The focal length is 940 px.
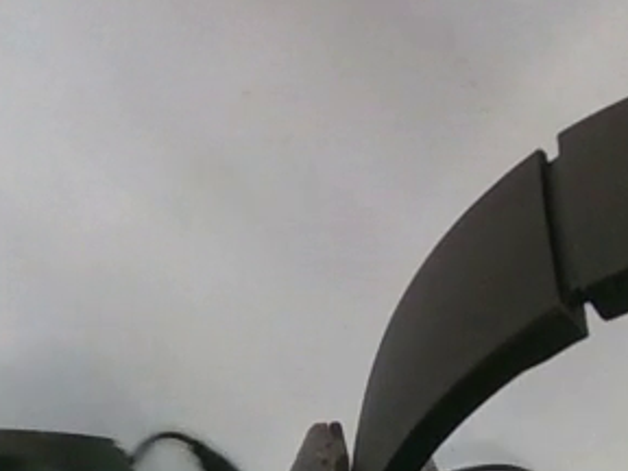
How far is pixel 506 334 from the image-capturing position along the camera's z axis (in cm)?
8.6

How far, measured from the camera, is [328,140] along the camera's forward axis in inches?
20.15

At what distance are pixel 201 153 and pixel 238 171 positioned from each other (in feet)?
0.093

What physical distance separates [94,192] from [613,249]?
1.688 ft

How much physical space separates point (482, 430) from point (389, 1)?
0.238 m

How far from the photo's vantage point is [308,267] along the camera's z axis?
1.623 feet

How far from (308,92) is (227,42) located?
0.066 meters

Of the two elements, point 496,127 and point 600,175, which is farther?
point 496,127

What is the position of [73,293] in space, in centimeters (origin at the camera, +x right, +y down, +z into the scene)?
(-13.9, 3.5, 55.8)

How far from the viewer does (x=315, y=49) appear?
0.532 meters

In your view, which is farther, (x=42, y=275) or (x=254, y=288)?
(x=42, y=275)

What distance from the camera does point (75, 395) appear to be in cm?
53.6

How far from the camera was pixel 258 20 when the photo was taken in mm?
554

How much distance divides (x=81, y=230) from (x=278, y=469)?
195 millimetres

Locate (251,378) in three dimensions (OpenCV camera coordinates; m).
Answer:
(-0.032, 0.075, 0.491)

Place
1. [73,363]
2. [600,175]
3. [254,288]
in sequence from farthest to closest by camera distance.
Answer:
[73,363]
[254,288]
[600,175]

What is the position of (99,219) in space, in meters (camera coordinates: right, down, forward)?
(-0.125, -0.008, 0.564)

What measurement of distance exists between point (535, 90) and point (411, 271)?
0.109 metres

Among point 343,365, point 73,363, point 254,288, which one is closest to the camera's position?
point 343,365

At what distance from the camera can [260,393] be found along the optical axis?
48.6cm

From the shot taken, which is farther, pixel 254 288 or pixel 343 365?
pixel 254 288

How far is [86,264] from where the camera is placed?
559 millimetres

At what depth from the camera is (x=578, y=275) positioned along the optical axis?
0.082m
